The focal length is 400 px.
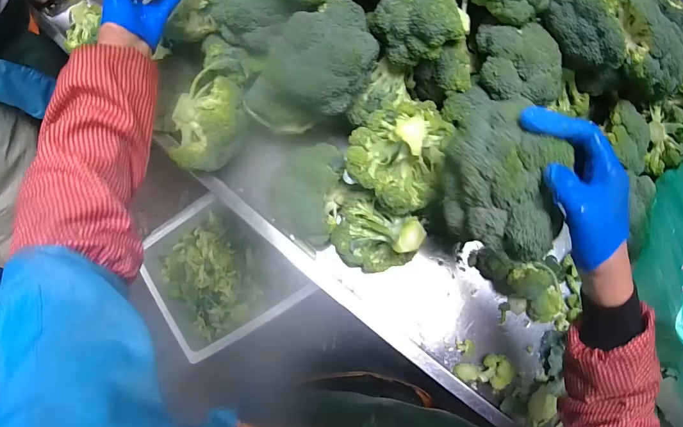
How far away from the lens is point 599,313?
282mm

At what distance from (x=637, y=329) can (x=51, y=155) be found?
1.735 ft

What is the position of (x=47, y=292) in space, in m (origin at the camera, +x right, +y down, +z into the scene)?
(-0.195, 0.058, 0.207)

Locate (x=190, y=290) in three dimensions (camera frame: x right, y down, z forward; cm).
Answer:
(-46.0, 24.5, 114.3)

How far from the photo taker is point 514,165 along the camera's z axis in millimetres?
297

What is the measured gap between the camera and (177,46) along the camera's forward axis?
0.609 meters

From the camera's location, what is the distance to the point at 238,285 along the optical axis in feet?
3.854

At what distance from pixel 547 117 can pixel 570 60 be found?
0.277 meters

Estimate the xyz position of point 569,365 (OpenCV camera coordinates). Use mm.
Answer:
(219, 143, 307)

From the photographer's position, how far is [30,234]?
23.6 centimetres

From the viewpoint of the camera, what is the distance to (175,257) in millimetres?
1215

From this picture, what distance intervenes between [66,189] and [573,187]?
38.8 cm

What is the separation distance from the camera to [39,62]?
67.9cm

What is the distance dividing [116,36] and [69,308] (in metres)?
0.264

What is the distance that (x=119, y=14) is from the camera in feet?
1.000

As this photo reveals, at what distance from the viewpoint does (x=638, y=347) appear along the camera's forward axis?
0.244 metres
